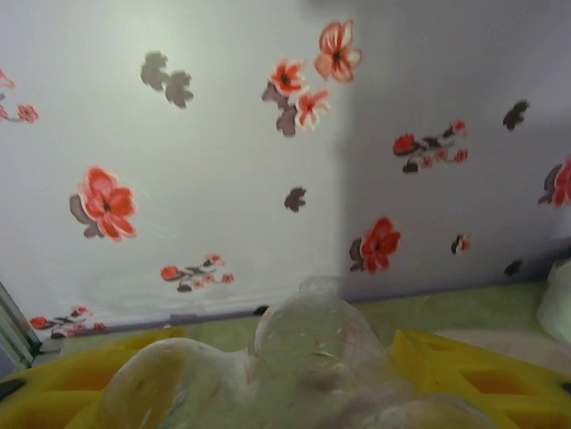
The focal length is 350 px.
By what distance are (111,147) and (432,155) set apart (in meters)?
0.44

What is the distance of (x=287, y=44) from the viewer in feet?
1.32

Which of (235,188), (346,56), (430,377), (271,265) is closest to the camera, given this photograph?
(430,377)

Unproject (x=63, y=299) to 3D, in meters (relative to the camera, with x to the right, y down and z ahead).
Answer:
(-0.359, 0.139, 0.563)

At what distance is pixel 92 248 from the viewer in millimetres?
517

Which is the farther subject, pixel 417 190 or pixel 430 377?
pixel 417 190

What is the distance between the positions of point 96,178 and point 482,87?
1.724 ft

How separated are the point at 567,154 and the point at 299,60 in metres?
0.45

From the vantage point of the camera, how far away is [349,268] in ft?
2.00

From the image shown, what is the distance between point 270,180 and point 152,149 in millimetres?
162

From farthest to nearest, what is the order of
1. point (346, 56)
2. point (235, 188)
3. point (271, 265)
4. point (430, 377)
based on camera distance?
point (271, 265)
point (235, 188)
point (346, 56)
point (430, 377)

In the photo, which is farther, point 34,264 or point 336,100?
point 34,264

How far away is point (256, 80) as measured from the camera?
0.42 meters

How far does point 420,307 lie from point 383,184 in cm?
25.1

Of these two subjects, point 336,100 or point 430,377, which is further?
point 336,100

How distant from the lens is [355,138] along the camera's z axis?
1.573 feet

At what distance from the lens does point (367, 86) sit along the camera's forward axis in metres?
0.44

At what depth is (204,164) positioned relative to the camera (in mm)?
470

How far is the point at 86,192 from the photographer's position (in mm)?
467

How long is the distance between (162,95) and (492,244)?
23.38 inches

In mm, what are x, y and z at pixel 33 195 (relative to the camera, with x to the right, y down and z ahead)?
(-333, -25, 459)

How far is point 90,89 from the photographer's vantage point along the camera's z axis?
0.40 m

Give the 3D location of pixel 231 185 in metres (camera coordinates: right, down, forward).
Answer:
(-0.076, -0.040, 0.493)
